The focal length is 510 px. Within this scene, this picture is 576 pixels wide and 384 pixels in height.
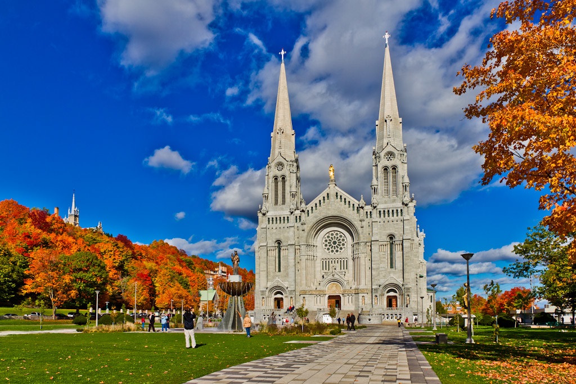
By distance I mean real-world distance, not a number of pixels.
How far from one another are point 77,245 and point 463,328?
50.6 m

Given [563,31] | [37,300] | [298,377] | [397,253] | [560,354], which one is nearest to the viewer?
[298,377]

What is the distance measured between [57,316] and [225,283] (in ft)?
98.1

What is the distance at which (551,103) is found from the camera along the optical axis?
15.0m

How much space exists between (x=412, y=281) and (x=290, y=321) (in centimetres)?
1785

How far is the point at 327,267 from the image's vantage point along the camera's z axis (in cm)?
7606

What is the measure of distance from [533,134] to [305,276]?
62399mm

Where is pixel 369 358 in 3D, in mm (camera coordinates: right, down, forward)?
(2798, 5752, 17500)

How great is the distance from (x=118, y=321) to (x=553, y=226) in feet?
127

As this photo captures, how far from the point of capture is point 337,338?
2922 centimetres

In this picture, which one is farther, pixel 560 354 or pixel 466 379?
pixel 560 354

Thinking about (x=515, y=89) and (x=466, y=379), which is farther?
(x=515, y=89)

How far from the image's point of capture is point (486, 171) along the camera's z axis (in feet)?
55.0

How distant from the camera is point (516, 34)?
51.8ft

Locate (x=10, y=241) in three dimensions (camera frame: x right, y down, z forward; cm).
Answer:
(-3422, 611, 6278)

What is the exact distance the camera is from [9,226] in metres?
66.2

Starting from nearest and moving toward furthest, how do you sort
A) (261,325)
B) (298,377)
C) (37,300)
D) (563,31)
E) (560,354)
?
(298,377), (563,31), (560,354), (261,325), (37,300)

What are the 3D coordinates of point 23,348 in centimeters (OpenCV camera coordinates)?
(-1009, 600, 1942)

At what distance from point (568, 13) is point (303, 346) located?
16068 mm

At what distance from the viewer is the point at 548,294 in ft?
117

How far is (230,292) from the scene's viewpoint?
41500 mm

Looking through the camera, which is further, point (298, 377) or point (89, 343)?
point (89, 343)

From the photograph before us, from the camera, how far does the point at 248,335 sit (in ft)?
95.5
